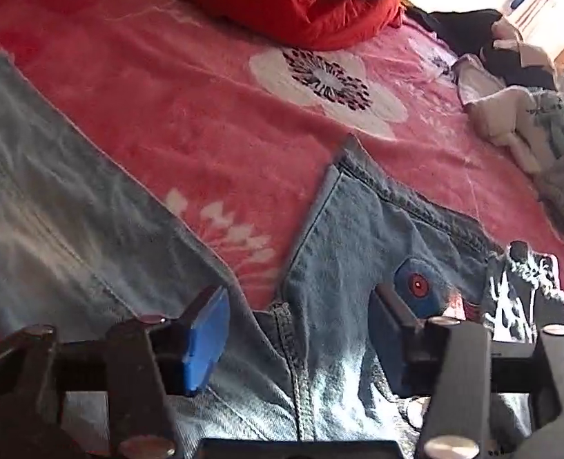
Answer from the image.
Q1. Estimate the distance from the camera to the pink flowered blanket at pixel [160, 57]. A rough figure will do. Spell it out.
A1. Thirty-nine centimetres.

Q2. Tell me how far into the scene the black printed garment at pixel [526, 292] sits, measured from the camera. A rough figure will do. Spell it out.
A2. Forty-three centimetres.

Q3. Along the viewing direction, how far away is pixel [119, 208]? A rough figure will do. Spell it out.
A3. Twenty-eight centimetres.

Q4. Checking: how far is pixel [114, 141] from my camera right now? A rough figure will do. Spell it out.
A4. Thirty-two centimetres.

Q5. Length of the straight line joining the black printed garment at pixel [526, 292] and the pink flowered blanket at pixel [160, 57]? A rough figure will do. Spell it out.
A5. Thirty-eight centimetres.

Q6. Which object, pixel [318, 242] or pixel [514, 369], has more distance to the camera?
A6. Pixel [318, 242].

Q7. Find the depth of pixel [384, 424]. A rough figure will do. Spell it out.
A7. Twenty-eight centimetres.

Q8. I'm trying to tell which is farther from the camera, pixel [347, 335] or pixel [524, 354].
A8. Pixel [347, 335].

